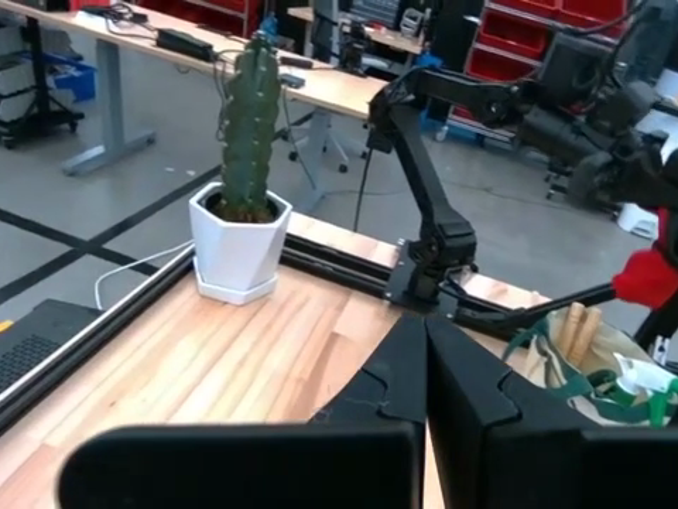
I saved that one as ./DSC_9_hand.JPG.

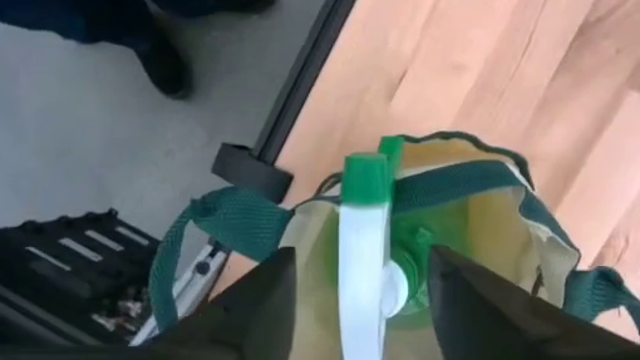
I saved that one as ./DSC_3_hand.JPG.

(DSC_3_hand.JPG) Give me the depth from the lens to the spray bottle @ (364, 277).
0.4 ft.
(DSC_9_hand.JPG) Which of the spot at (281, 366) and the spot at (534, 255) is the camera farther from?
The spot at (534, 255).
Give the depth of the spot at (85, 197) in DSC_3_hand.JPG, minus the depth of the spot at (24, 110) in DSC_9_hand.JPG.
-4.7 ft.
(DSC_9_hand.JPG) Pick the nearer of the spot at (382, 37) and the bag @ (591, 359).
The bag @ (591, 359).
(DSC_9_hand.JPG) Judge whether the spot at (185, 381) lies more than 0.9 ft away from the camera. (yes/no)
Yes.
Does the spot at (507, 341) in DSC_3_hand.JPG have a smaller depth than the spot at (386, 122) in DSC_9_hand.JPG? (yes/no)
Yes.
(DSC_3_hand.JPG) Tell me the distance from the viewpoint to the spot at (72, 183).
4.1 ft.
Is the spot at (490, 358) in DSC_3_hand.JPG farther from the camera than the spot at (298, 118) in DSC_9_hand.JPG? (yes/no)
No.
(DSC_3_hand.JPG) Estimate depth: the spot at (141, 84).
4.0 ft.
